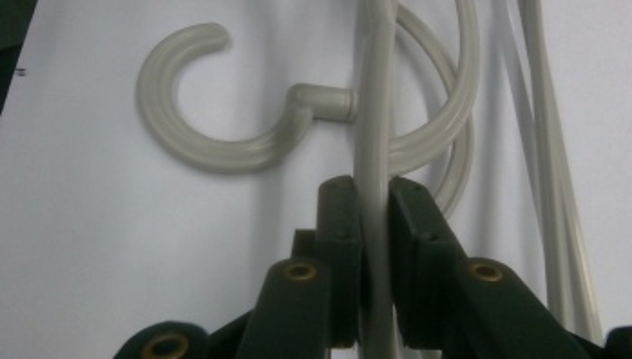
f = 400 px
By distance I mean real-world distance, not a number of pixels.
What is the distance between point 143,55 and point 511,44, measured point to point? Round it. 19 centimetres
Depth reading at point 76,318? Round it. 12 centimetres
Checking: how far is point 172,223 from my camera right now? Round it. 14 centimetres
